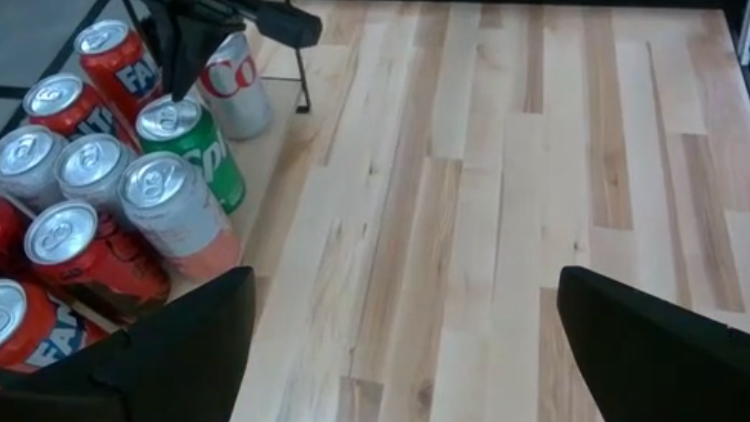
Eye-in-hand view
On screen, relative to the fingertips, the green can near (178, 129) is higher.
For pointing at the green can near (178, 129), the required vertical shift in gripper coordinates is down.
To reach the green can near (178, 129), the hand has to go left.
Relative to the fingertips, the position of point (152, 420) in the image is lower.
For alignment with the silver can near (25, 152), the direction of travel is left.
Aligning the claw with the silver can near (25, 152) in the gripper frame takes 0.29 metres to the left and 0.05 metres down.
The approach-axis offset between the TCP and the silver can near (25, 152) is 0.30 metres.
